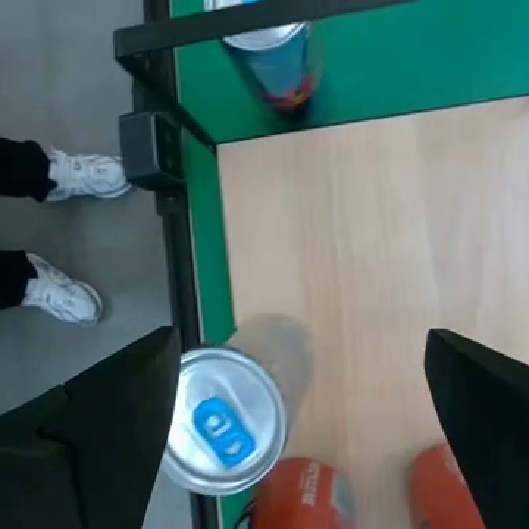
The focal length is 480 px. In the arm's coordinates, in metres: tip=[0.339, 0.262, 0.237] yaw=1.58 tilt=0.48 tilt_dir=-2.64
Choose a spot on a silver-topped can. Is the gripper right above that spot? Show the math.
Silver-topped can: pixel (221, 437)
Spot straight below the gripper: (348, 314)
Gap right in the picture: about -0.037 m
Gap up in the picture: about -0.038 m
Picture right, in the arm's axes = (cos(yaw), sin(yaw)) = (cos(1.58), sin(1.58)) = (-0.009, 1.000)
Picture up, in the arm's axes = (-sin(yaw), cos(yaw)) = (-1.000, -0.009)
Move = gap right * picture right + gap up * picture up = -0.037 * (-0.009, 1.000) + (-0.038) * (-1.000, -0.009) = (0.038, -0.037) m
New position = tip + move = (0.339, 0.262) + (0.038, -0.037) = (0.377, 0.225) m
Distance to move = sqrt(0.038^2 + (-0.037)^2) = 0.053 m
Lined up (within 0.02 m)? 0.053 >= 0.02, so no
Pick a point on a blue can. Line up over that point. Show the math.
Blue can: pixel (271, 52)
Spot straight below the gripper: (348, 314)
Gap right in the picture: about -0.029 m
Gap up in the picture: about 0.122 m
Picture right, in the arm's axes = (cos(yaw), sin(yaw)) = (cos(1.58), sin(1.58)) = (-0.009, 1.000)
Picture up, in the arm's axes = (-sin(yaw), cos(yaw)) = (-1.000, -0.009)
Move = gap right * picture right + gap up * picture up = -0.029 * (-0.009, 1.000) + 0.122 * (-1.000, -0.009) = (-0.122, -0.030) m
New position = tip + move = (0.339, 0.262) + (-0.122, -0.030) = (0.217, 0.232) m
Distance to move = sqrt((-0.122)^2 + (-0.030)^2) = 0.126 m
Lined up to begin with (within 0.02 m)? 0.126 >= 0.02, so no
